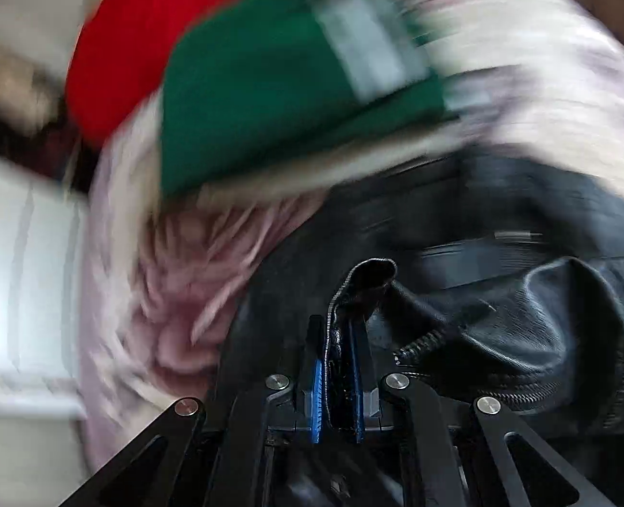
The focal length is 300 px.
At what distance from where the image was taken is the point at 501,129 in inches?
10.38

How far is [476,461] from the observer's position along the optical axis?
0.140 ft

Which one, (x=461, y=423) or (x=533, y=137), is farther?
(x=533, y=137)

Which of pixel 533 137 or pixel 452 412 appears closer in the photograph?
pixel 452 412

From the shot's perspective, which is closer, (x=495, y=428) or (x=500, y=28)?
(x=495, y=428)

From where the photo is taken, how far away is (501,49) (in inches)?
11.17

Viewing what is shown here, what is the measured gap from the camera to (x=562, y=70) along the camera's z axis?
23.6 cm

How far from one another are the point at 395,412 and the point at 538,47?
50.9 centimetres

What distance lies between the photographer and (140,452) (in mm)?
43

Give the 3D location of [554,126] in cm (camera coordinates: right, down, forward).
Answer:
(28.2, -15.2, 23.4)

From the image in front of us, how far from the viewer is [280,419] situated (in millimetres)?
60

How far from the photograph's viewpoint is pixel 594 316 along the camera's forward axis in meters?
0.14

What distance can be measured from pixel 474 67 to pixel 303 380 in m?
0.43

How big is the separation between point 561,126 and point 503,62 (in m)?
0.13

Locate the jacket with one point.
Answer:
[554,319]

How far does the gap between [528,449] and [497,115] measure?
35.5 cm

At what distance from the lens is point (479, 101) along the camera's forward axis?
0.28m

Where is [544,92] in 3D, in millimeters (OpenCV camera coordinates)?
(292, -210, 245)
